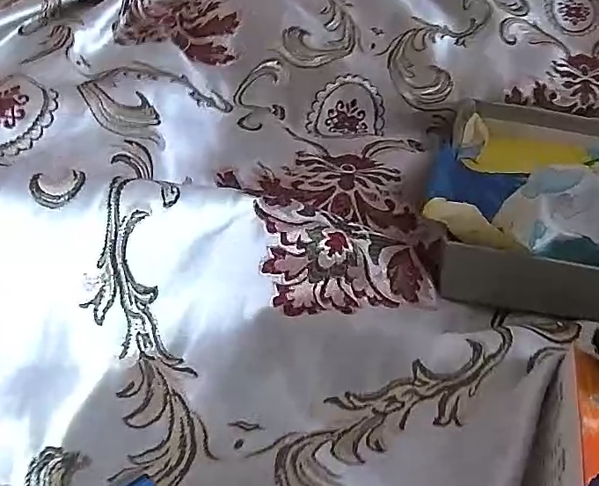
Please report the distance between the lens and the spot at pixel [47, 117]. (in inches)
12.8
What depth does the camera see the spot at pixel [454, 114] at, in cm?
54.5
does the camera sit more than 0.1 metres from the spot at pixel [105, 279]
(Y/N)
Y
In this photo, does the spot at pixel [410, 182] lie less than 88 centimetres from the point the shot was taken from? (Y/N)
Y
